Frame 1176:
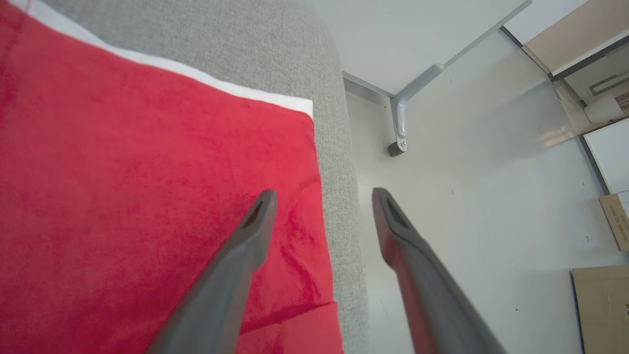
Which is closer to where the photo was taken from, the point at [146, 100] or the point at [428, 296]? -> The point at [428, 296] is nearer the lens.
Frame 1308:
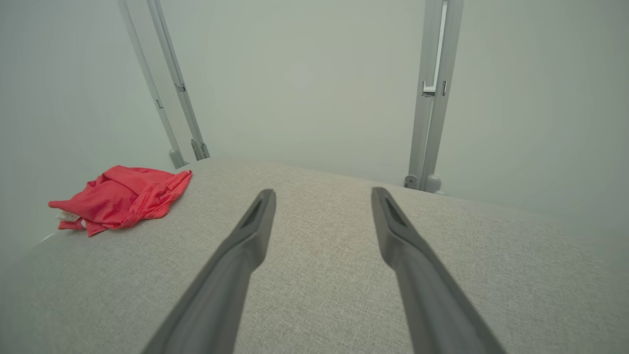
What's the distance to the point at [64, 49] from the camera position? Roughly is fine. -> Depth: 70 centimeters.
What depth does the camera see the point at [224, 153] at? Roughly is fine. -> Estimated at 114 centimeters.
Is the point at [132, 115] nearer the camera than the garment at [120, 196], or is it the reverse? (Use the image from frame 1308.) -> The nearer one is the garment at [120, 196].
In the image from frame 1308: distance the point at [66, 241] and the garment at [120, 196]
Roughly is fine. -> I'd say 12 centimeters.
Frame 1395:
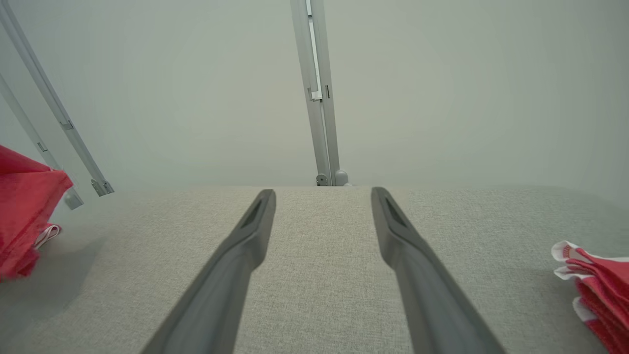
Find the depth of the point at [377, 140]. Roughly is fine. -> It's roughly 69 centimeters from the lens.
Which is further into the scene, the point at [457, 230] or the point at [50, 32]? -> The point at [50, 32] is deeper.
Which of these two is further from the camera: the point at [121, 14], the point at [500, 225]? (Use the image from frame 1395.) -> The point at [121, 14], by depth.
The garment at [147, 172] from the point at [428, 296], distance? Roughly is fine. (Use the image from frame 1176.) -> My estimate is 13 centimeters.
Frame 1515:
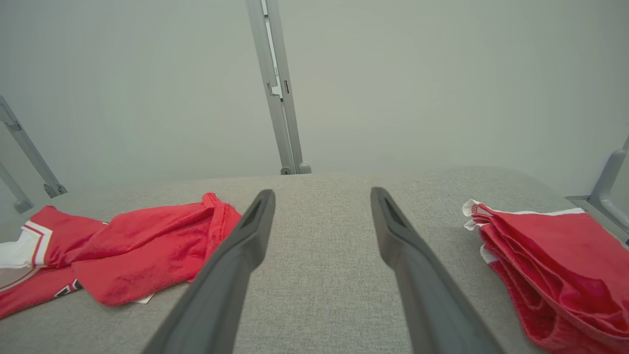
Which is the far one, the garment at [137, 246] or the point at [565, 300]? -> My answer is the garment at [137, 246].
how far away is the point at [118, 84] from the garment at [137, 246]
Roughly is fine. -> I'd say 69 centimeters.
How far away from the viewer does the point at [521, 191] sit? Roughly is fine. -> It's 36 centimeters away.
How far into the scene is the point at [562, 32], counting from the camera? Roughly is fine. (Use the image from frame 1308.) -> The depth is 44 centimeters.
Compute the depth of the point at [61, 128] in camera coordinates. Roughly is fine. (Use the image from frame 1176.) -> Approximately 11 centimeters.
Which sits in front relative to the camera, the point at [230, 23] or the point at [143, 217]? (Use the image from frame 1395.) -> The point at [143, 217] is in front.
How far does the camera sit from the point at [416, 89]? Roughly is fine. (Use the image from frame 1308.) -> 61 centimeters or so.
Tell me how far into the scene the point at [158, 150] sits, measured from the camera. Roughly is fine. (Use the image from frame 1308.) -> It's roughly 103 centimeters from the lens.
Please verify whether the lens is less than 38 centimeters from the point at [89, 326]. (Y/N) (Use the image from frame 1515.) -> Y
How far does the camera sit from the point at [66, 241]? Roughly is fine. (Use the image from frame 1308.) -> 40 centimeters from the camera.
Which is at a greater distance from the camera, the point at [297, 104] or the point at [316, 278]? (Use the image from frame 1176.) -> The farther one is the point at [297, 104].
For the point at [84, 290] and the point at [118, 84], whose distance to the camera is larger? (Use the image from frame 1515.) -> That would be the point at [118, 84].
